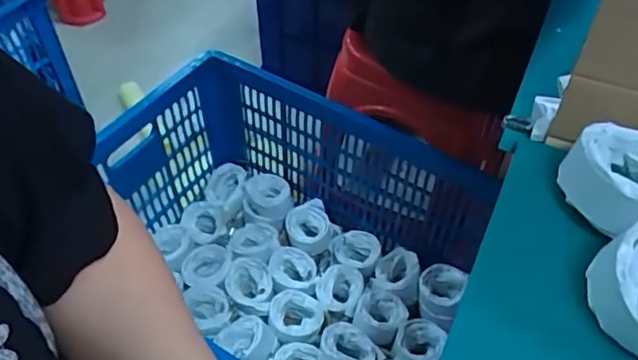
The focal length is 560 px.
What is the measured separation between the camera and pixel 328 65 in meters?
1.572

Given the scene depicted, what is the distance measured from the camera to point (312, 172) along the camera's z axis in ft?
3.888

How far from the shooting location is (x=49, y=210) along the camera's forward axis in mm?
300

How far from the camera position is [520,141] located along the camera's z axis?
0.526m

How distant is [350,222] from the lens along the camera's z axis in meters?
1.242

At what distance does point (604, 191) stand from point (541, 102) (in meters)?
0.129

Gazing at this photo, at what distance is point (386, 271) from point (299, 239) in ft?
0.626

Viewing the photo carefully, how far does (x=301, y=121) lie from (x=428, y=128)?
244 mm

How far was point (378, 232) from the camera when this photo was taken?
120.2cm

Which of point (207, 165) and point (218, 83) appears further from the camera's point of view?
point (207, 165)

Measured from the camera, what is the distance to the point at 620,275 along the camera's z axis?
0.363 meters

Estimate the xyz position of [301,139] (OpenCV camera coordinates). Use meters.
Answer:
(-0.035, -0.081, 1.131)

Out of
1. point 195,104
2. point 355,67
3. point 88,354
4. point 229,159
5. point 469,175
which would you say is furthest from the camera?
point 229,159

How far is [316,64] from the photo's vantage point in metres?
1.622

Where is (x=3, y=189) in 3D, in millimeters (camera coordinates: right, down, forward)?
(-133, 4, 247)

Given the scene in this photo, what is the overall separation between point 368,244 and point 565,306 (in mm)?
769

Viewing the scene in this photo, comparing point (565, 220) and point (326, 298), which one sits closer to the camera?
point (565, 220)

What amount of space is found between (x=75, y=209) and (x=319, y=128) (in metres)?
0.778

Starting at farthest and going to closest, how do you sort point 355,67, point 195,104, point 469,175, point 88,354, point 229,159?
point 229,159 > point 195,104 > point 355,67 > point 469,175 > point 88,354

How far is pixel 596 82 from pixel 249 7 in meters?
1.877

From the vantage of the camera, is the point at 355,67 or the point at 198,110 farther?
the point at 198,110

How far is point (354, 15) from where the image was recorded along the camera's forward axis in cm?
130.8

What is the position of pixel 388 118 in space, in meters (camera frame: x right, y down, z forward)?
(0.130, -0.114, 1.039)
